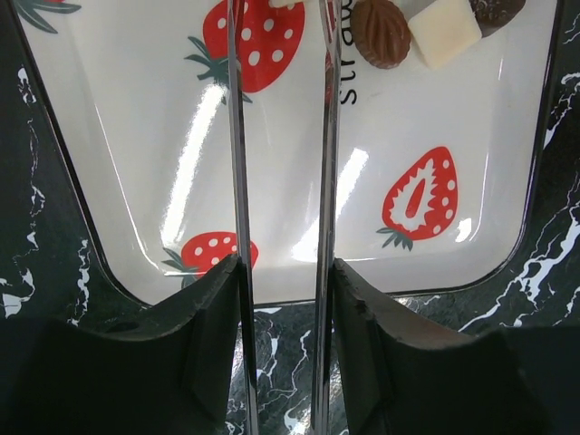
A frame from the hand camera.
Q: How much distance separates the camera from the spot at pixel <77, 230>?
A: about 23 cm
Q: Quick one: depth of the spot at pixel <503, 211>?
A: about 21 cm
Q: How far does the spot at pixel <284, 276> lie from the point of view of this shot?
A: about 23 cm
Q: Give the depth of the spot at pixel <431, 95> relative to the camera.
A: about 19 cm
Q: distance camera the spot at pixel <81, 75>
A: about 19 cm
